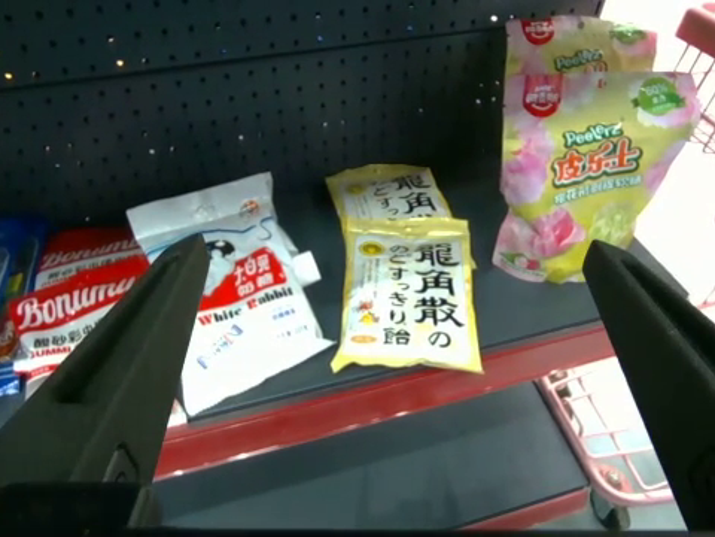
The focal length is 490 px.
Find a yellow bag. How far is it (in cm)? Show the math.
Location: (408, 327)
Edges: (344, 295), (471, 295)
Size in the image = 471 − 344 = 127 px
Real size ≈ 12.2 cm
Distance from the camera = focal length × real size / size in the image = 490 × 12.2 / 127 = 47.1 cm
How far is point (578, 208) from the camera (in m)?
0.47
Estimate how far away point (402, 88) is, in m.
0.56
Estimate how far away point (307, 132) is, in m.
0.57
